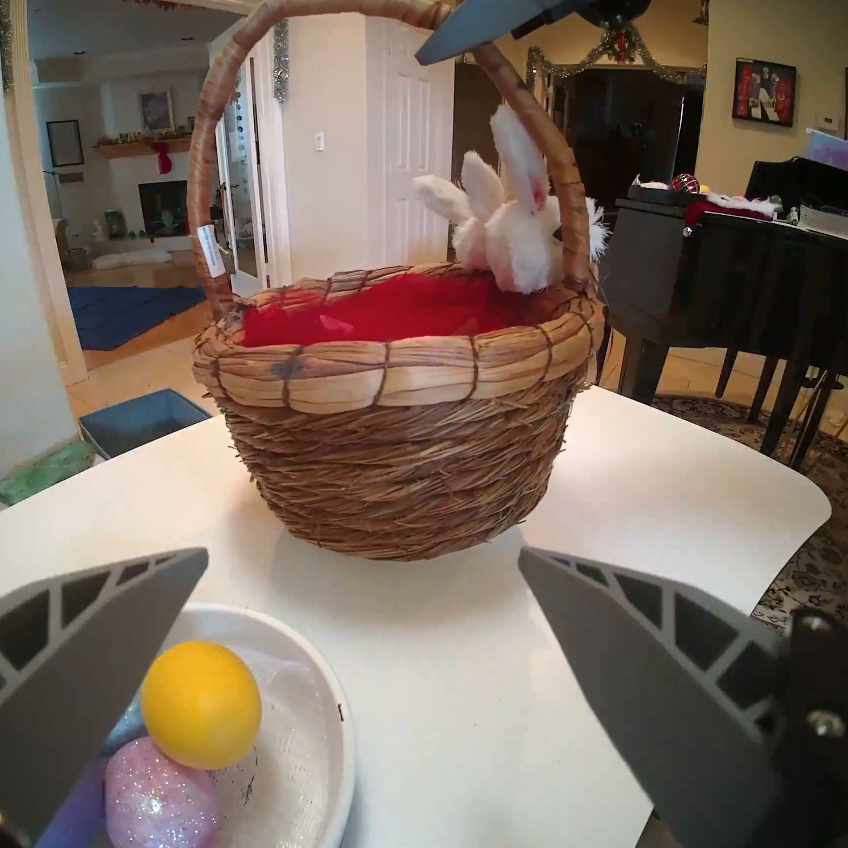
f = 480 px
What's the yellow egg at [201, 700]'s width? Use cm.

about 4.0 centimeters

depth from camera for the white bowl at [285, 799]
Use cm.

about 17.7 centimeters

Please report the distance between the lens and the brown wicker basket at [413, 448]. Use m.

about 0.215 meters

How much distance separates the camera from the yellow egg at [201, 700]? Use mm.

about 150 millimeters

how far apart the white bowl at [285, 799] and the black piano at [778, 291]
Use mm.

about 1287 millimeters

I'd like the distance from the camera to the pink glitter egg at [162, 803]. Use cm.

about 13.9 centimeters

